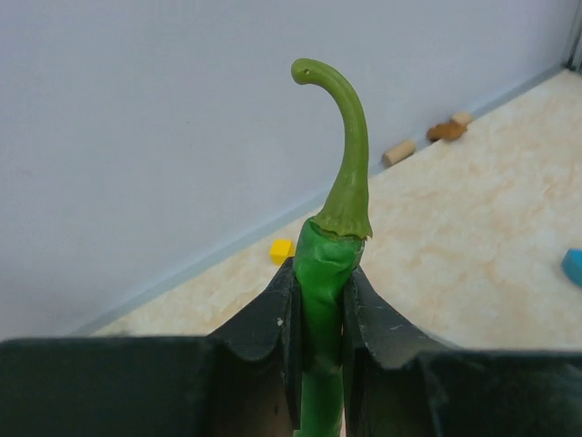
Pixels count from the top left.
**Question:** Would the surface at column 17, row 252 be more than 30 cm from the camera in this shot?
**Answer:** yes

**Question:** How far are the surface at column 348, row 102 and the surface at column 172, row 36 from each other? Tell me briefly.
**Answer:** Straight line: 34.5 cm.

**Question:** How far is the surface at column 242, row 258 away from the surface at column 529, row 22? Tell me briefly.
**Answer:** My estimate is 57.0 cm.

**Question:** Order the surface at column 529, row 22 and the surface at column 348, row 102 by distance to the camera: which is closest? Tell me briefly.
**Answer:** Looks like the surface at column 348, row 102.

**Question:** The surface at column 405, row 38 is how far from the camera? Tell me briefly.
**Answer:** 50.5 cm or so.

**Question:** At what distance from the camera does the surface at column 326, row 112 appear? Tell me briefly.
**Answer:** The camera is 52.4 cm from the surface at column 326, row 112.

